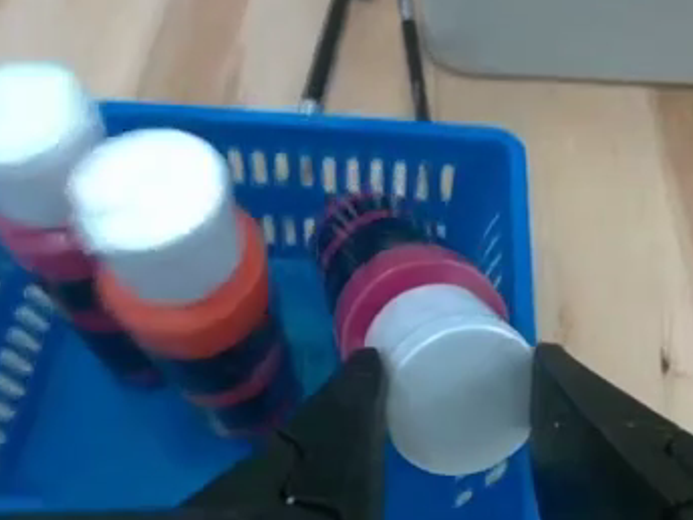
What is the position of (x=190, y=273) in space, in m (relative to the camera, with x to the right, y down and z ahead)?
(-0.028, 0.002, 0.122)

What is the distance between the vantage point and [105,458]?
193 mm

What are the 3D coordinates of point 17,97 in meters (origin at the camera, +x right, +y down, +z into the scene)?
(-0.062, -0.031, 0.129)

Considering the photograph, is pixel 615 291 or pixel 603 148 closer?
pixel 615 291

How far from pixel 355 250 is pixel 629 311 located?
0.382 ft

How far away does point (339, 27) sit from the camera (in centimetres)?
29.3

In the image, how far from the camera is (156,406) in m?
0.20

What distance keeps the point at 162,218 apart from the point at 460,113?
0.18m

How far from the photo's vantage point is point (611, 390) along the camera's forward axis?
0.275 feet

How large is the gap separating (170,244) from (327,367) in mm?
102

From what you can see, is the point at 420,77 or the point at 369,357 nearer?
the point at 369,357

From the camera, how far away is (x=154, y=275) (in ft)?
0.40

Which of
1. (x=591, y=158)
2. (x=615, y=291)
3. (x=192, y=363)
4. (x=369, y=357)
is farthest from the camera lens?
(x=591, y=158)

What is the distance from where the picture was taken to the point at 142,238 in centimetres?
11.3

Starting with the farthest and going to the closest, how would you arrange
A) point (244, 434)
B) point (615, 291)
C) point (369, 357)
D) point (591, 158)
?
point (591, 158)
point (615, 291)
point (244, 434)
point (369, 357)

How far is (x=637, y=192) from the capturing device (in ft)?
0.79

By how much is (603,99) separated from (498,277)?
142 millimetres

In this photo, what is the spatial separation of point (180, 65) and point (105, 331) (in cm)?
15.4

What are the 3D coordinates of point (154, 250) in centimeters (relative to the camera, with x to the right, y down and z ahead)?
(-3.2, -0.2, 11.4)

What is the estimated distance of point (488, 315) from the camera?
10.5cm

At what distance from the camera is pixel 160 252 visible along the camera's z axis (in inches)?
4.54

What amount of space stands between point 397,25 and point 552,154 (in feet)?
0.33

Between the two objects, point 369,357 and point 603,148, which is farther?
point 603,148
